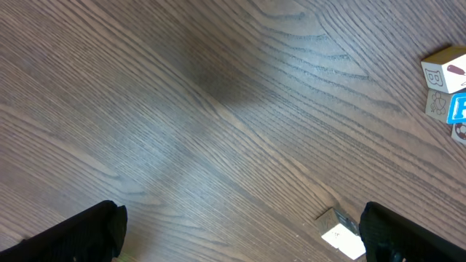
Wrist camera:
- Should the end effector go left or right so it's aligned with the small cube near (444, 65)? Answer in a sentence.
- With respect to the fingers, the small cube near (444, 65) is located on the right.
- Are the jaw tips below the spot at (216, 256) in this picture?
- No.
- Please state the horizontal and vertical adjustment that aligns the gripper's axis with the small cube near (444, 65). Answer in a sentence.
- The alignment correction needed for the small cube near (444, 65) in the gripper's frame is 18.6 centimetres right and 3.3 centimetres up.
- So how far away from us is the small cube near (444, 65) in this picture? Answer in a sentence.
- The small cube near (444, 65) has a depth from the camera of 20.7 centimetres.
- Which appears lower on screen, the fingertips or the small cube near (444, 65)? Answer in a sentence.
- The fingertips are lower in the picture.
